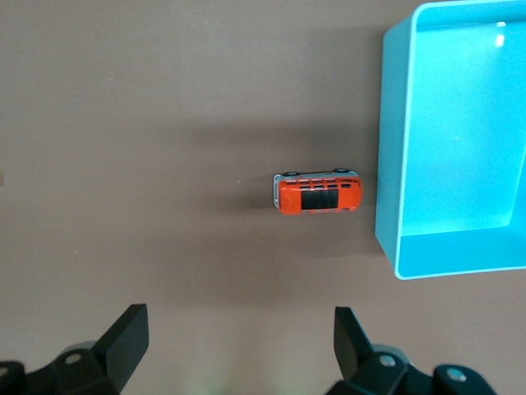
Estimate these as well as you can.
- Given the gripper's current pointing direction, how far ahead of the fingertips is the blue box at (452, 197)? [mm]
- 328 millimetres
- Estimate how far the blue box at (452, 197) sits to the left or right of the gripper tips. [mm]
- 304 millimetres right
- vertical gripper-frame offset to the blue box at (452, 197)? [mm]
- 24 millimetres up
